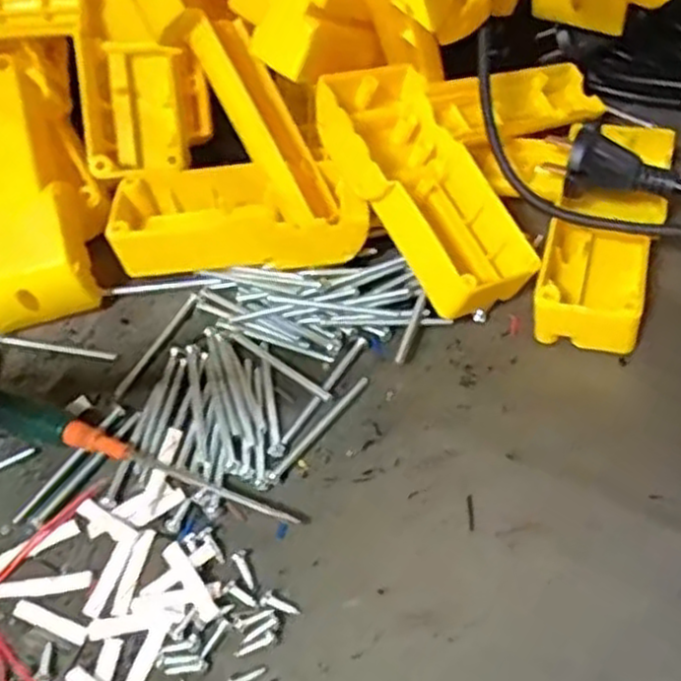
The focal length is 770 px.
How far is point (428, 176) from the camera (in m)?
0.317
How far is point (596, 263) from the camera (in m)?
0.327
